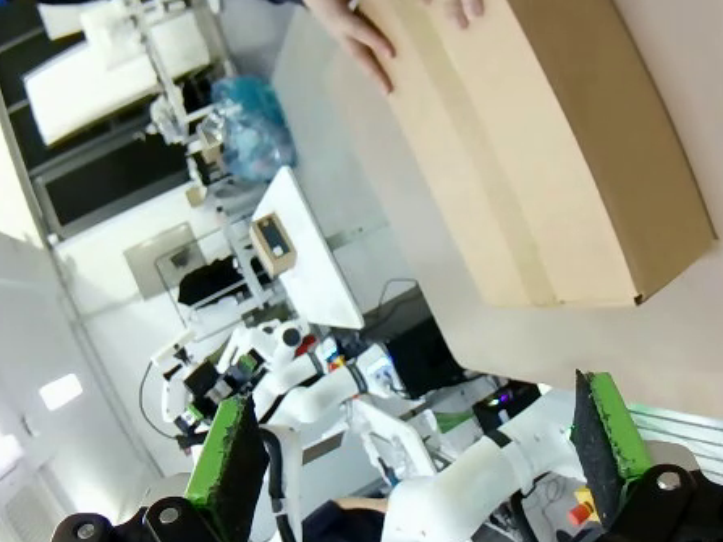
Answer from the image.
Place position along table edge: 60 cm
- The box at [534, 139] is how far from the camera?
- 1.4 feet
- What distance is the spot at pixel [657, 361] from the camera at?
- 1.8 feet
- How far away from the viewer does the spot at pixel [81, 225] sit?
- 16.2 feet
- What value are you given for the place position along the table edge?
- The place position along the table edge is 60 cm.
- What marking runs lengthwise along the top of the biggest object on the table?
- A band of tan tape runs along the middle of its top.
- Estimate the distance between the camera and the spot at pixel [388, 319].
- 7.1 feet
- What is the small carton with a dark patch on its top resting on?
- It is resting on a white tabletop in the background.
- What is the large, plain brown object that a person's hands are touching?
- A cardboard box
